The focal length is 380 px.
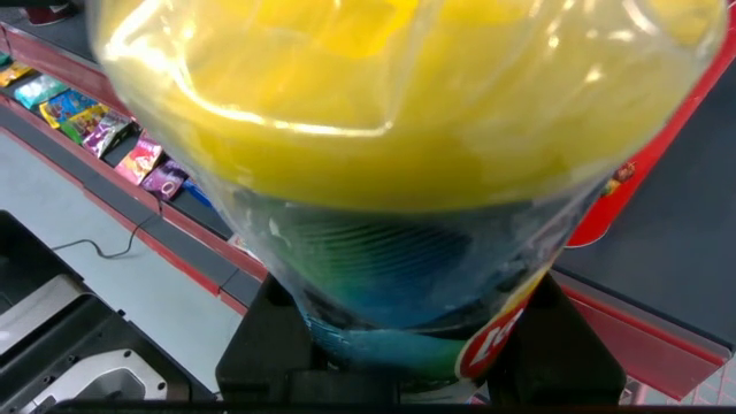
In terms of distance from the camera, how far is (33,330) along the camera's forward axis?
43.1 centimetres

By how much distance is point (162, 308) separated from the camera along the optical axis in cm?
126.0

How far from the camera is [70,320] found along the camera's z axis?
1.490 ft

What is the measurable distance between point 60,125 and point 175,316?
0.656 meters

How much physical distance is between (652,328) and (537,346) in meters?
0.183

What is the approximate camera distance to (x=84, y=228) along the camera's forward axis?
1.499 metres

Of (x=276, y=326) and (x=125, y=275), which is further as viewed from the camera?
(x=125, y=275)

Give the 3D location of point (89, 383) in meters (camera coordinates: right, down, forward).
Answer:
(-0.300, 0.190, 0.412)

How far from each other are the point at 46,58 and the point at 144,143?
18.34 inches

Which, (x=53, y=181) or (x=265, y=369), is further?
(x=53, y=181)

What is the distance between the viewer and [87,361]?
0.427 meters

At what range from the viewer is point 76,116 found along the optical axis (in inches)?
41.44

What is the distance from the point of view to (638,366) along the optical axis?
0.726 ft

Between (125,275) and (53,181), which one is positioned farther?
(53,181)

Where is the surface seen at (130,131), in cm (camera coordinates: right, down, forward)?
(-63.3, -20.9, 101.8)

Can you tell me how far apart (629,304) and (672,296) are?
23mm

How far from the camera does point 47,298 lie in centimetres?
45.7
